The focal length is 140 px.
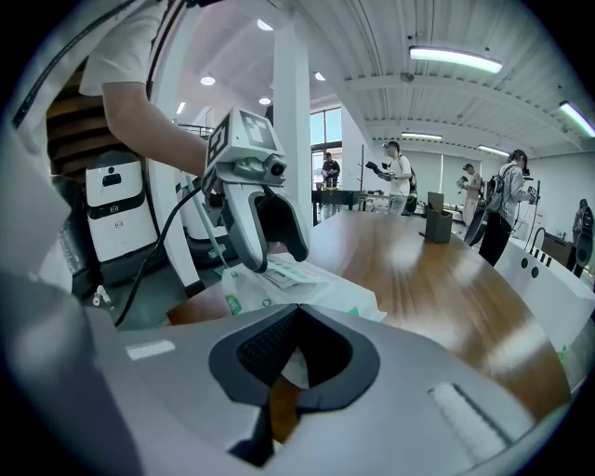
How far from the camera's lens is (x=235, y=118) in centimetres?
11.7

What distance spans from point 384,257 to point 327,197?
131.6cm

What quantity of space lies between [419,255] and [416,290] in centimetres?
16.3

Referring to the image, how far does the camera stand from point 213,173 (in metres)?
0.135

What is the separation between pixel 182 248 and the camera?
2.117 feet

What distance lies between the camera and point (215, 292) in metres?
0.197

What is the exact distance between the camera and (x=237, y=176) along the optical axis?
13.8cm

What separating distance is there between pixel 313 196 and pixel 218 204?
157.4 centimetres

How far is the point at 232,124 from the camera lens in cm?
11.5

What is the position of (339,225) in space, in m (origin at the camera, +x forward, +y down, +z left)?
(0.549, -0.042, -0.161)

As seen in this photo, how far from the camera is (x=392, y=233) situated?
17.45 inches

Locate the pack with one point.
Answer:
[325,291]

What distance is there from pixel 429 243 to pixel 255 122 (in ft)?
1.793

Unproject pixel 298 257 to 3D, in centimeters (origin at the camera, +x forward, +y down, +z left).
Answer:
(17.9, 2.9, 0.1)

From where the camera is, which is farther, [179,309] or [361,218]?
[361,218]

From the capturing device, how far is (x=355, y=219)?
64.0cm

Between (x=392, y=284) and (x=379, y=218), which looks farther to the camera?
(x=379, y=218)

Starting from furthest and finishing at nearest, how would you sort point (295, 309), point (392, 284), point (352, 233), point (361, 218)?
1. point (361, 218)
2. point (352, 233)
3. point (392, 284)
4. point (295, 309)
